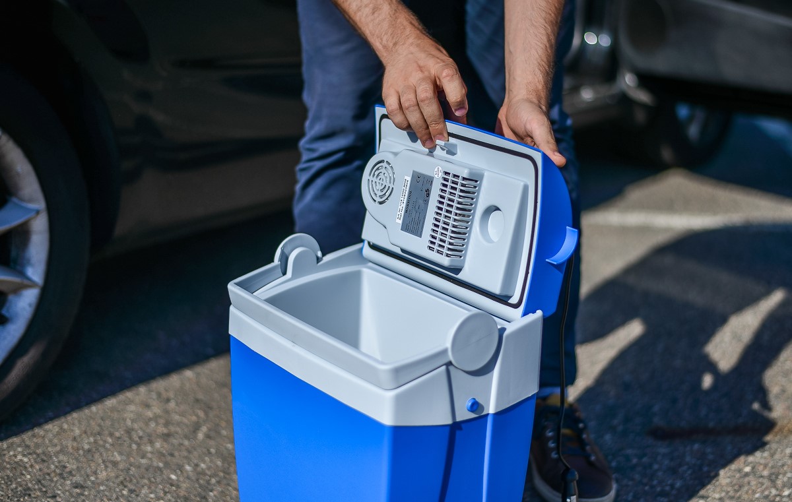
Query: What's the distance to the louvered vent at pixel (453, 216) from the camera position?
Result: That's 76.1 inches.
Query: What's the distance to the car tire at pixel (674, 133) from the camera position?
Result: That's 162.9 inches.
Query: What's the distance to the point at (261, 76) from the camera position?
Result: That's 100.7 inches.
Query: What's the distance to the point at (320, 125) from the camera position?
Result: That's 89.3 inches.
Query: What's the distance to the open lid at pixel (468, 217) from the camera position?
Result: That's 76.0 inches.
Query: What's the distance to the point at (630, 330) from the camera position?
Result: That's 115.7 inches.
